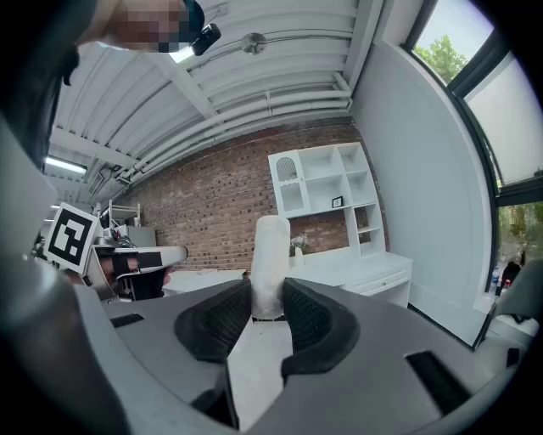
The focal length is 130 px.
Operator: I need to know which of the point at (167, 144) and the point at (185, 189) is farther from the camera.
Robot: the point at (185, 189)
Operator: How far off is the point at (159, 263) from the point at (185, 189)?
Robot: 2.05m
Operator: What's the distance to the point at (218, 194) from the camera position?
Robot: 1.64m
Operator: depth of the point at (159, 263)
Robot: 0.13m
